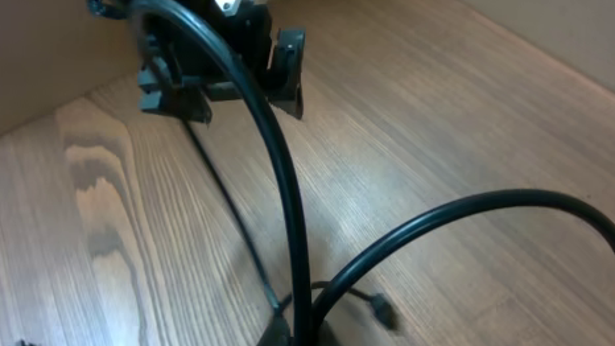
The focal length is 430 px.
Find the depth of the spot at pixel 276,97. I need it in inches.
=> From the viewpoint of this photo, the spot at pixel 276,97 is 12.3 in away.
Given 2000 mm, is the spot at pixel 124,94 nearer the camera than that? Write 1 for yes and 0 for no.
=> 1
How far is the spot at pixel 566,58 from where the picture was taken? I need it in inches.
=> The distance between the lens and the spot at pixel 566,58 is 22.3 in.
